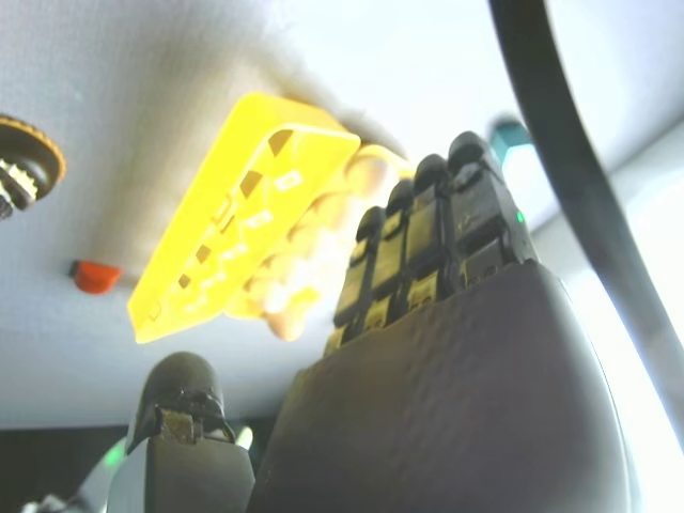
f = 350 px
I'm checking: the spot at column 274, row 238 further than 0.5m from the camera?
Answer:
No
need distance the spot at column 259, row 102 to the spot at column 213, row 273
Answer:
14.7cm
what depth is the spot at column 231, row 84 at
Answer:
20.9cm
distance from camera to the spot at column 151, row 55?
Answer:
18.4cm
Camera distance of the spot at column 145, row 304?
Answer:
27.7cm
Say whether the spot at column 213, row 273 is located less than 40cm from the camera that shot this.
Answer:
Yes
